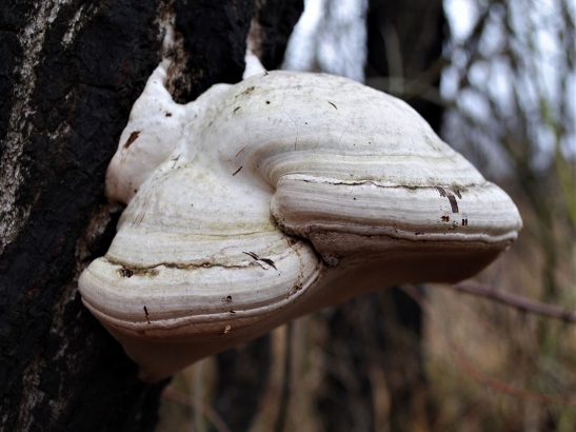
From the lens, the fungus cap is about 33 centimeters away.
